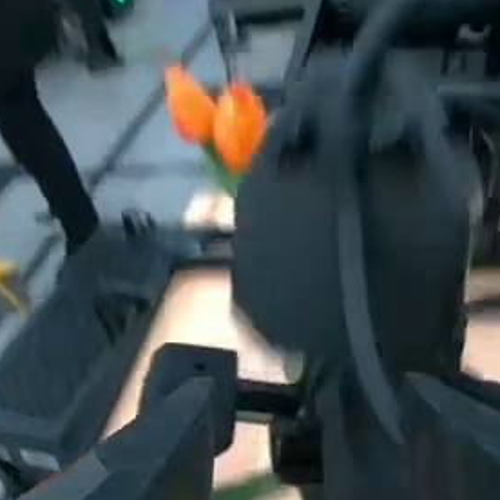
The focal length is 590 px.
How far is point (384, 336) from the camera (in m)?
0.147
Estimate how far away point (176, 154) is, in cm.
285.7
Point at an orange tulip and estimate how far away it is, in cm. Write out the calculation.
Location: (241, 115)
Edges: (235, 170), (245, 84)
Apparent span = √((245 − 235)² + (170 − 84)²) = 87 px
Physical span ≈ 4.9 cm
Depth = focal length × physical span ÷ apparent span = 590 × 4.9 ÷ 87 = 33.2 cm
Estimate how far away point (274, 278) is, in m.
0.151
